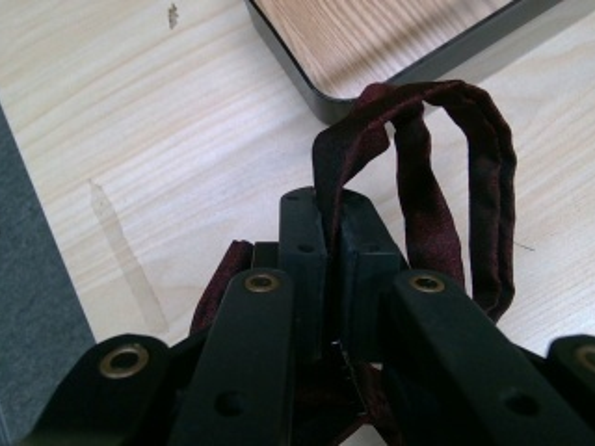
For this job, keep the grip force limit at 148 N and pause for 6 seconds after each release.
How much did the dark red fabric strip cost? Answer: I can't tell its price from the photo.
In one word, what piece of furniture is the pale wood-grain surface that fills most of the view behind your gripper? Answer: Table
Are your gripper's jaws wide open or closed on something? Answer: Closed on something
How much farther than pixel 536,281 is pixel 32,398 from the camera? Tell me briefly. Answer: 0.653 m behind.
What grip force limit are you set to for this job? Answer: The grip force limit is 148 N.
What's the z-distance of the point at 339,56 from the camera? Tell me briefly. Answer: 0.197 m, roughly.
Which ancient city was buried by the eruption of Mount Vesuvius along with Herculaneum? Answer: Pompeii
